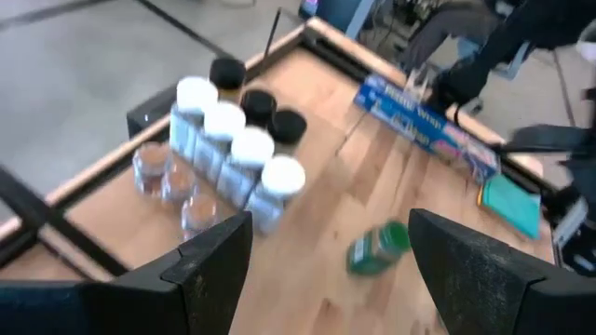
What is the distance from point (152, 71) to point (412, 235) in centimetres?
191.9

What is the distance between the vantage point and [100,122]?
1407mm

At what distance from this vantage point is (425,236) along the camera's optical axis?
94 millimetres

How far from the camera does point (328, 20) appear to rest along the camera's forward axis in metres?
2.54

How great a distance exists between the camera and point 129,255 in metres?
0.32

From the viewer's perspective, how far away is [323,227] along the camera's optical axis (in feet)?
1.57

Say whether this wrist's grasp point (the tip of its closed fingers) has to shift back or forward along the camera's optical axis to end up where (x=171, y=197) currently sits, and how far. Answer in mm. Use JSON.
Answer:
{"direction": "forward", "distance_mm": 218}

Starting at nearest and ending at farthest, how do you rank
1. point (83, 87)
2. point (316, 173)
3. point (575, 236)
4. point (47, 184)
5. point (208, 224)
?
point (208, 224)
point (316, 173)
point (575, 236)
point (47, 184)
point (83, 87)

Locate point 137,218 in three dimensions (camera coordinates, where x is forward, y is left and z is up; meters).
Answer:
(0.345, 0.187, -0.055)

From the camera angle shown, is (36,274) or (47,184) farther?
(47,184)

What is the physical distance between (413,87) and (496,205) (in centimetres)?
35.5

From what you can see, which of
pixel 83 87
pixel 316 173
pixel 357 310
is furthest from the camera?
pixel 83 87

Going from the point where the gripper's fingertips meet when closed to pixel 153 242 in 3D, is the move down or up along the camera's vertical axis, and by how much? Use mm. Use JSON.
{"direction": "down", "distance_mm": 62}

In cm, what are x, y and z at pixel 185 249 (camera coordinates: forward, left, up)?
(7.3, 2.8, -1.9)

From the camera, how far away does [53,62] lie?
1.51 m

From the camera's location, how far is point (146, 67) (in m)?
1.71

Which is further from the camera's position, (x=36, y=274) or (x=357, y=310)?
(x=357, y=310)

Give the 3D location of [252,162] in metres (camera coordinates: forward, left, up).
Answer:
(0.316, 0.049, 0.008)

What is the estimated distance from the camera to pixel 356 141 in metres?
0.62

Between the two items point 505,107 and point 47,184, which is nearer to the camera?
point 47,184

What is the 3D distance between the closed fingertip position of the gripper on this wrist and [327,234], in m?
0.38

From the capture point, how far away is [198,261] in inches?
2.65

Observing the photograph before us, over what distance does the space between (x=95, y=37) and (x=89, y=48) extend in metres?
0.11

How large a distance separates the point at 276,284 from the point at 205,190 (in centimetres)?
15.6

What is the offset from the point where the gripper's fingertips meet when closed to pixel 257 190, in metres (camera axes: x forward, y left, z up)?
(0.210, 0.055, -0.002)

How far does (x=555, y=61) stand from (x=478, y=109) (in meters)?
2.58

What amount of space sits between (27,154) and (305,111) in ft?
4.27
